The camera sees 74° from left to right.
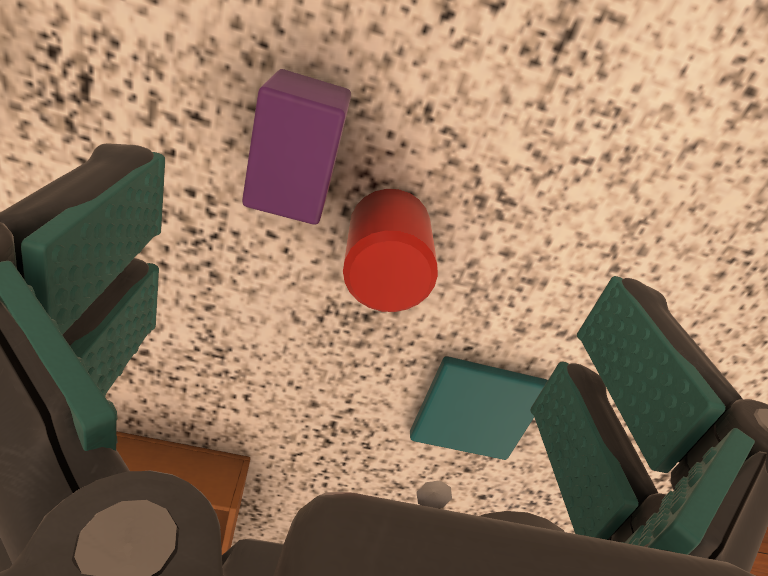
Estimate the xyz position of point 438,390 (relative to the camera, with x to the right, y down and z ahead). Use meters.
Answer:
(0.040, 0.075, 0.371)

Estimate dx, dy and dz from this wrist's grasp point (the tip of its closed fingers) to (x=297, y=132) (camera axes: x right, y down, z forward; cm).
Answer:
(-3.8, -7.5, 9.7)

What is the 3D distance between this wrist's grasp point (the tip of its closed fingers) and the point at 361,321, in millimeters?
218

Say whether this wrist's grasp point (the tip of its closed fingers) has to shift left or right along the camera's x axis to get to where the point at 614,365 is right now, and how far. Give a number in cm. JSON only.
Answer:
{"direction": "right", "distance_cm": 5.8}

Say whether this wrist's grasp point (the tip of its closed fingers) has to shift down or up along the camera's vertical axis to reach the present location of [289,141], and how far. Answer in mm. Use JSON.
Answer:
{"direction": "up", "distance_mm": 71}

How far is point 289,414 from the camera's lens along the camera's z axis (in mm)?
403

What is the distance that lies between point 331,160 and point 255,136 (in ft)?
0.119

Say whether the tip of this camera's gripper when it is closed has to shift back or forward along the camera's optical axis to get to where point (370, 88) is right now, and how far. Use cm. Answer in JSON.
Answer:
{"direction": "forward", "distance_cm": 13.4}

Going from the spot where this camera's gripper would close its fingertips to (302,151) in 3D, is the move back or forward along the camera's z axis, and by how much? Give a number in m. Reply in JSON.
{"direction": "forward", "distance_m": 0.102}

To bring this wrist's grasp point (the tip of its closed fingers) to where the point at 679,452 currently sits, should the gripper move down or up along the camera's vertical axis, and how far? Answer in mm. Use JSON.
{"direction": "down", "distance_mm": 29}

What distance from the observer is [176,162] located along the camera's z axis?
0.961 feet

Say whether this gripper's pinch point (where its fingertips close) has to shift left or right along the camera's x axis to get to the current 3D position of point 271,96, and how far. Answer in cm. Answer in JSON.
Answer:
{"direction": "left", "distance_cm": 4.8}

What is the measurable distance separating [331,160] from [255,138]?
0.119ft

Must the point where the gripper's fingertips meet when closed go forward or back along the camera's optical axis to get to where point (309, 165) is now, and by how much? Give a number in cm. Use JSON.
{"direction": "forward", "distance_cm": 10.6}

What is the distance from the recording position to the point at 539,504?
0.462 meters

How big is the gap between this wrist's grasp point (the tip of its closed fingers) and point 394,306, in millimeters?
137

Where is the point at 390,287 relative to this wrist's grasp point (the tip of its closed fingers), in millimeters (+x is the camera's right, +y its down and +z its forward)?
(6, -4, 131)

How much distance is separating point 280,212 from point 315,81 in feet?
0.230

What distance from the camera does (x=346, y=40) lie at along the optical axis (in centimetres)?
25.8

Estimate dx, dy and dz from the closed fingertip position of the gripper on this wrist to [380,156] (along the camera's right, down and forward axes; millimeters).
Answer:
(0, -79, 154)
